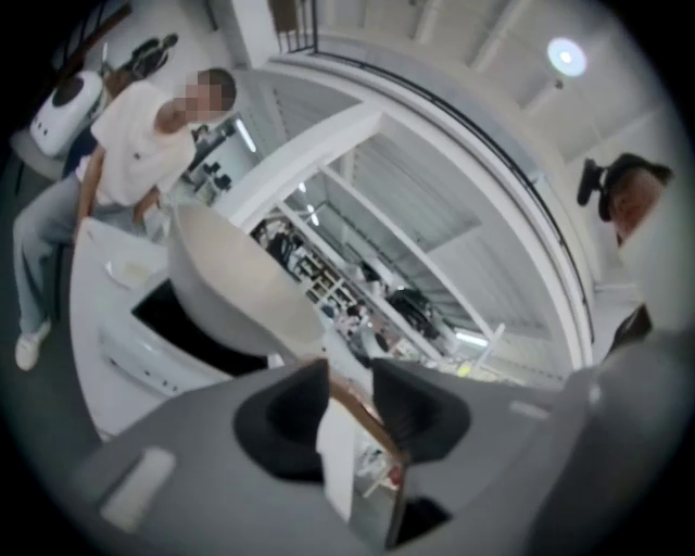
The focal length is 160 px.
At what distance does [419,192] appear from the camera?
1.842 meters

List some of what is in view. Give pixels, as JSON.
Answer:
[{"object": "handle", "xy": [370, 424]}]

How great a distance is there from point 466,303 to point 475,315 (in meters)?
0.125

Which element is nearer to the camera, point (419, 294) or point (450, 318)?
point (419, 294)

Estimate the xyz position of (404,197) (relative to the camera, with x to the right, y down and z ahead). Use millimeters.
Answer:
(788, -1153, 2115)

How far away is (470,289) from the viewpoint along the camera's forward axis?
8.098 feet

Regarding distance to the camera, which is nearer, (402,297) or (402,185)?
(402,297)

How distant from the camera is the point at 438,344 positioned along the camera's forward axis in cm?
99.6

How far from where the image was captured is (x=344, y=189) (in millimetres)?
1060

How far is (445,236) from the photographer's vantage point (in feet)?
6.799

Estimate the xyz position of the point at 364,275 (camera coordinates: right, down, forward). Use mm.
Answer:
(99, -19, 1043)

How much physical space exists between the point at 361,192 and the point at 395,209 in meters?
0.790

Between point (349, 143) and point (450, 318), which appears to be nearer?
point (349, 143)

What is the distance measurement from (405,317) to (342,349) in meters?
0.466

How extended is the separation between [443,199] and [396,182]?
27.33 inches

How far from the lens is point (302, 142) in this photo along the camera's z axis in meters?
0.968

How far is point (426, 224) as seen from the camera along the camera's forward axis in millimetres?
2222

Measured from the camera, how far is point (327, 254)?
98.6 centimetres
